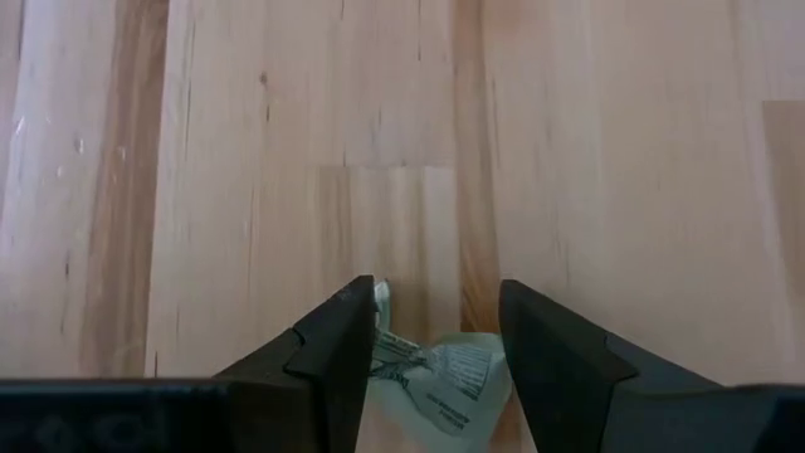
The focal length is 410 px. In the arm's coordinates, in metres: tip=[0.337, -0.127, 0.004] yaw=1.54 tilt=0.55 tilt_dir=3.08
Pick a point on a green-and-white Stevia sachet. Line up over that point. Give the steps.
Green-and-white Stevia sachet: at (444, 378)
Spot straight below the gripper: (439, 302)
Error right in the picture ≈ 0.001 m
Error up in the picture ≈ -0.021 m
Picture right, in the arm's axes = (cos(yaw), sin(yaw)) = (cos(1.54), sin(1.54)) = (0.031, 1.000)
Picture up, in the arm's axes = (-sin(yaw), cos(yaw)) = (-1.000, 0.031)
Move = error right · picture right + error up · picture up = 0.001 · (0.031, 1.000) + (-0.021) · (-1.000, 0.031) = (0.021, 0.000) m
New position = tip + move = (0.337, -0.127) + (0.021, 0.000) = (0.358, -0.127) m
Distance to move = √(0.021² + 0.000²) = 0.021 m
Lined up already (within 0.02 m)? 0.021 ≥ 0.02, so no
